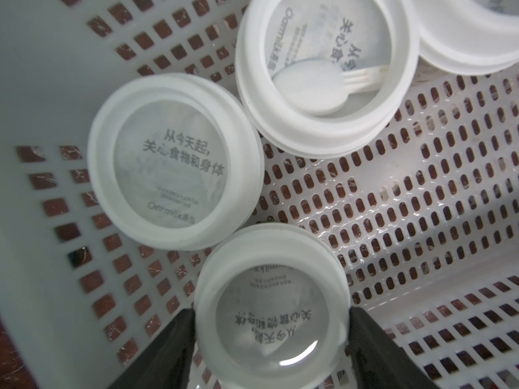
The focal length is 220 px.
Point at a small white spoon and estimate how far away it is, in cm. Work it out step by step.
Position in the image: (313, 84)
Edge pixels: (274, 84), (367, 91)
Apparent size = √((367 − 274)² + (91 − 84)²) = 93 px
Real size ≈ 3.7 cm
Depth = focal length × real size / apparent size = 220 × 3.7 / 93 = 8.8 cm
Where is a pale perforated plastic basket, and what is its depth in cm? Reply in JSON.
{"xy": [445, 212], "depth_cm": 16.4}
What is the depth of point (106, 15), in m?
0.088
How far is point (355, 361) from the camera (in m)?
0.090
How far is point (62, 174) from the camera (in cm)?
8.9
